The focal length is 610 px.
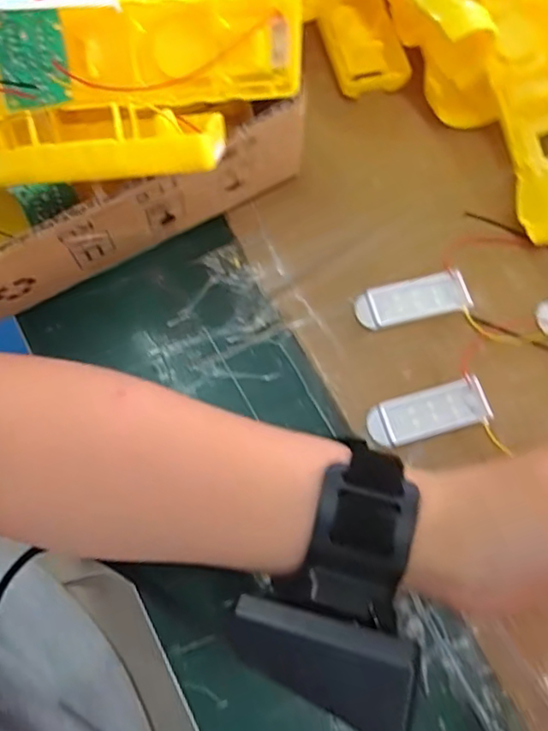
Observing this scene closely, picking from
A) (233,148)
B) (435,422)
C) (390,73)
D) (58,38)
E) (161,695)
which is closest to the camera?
(58,38)

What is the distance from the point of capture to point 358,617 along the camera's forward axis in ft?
0.767

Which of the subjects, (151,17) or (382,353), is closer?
(151,17)

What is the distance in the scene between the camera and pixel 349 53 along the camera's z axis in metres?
0.351

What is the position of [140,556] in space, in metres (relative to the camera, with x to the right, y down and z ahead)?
(-0.056, 0.078, 0.262)

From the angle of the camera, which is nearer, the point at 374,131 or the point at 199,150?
the point at 199,150

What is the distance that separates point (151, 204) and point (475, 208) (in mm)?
181

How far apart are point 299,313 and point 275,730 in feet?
0.609

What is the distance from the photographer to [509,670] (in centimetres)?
28.0

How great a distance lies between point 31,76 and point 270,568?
213 mm

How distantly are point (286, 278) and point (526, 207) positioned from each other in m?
0.131

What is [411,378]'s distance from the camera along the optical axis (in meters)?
0.309

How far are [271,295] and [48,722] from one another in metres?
0.272

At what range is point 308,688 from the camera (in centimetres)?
23.9

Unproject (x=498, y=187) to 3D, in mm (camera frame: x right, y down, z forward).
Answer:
(126, -102, 340)

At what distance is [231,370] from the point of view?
311mm

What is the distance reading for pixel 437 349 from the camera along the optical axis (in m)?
0.313

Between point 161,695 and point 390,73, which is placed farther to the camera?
point 161,695

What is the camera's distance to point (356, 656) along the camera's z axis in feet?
0.741

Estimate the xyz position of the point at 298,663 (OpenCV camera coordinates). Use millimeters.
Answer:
(8, 108, 236)

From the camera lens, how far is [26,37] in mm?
214

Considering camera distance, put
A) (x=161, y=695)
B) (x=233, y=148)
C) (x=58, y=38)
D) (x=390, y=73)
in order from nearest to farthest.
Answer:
(x=58, y=38)
(x=233, y=148)
(x=390, y=73)
(x=161, y=695)

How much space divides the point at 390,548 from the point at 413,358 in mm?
112
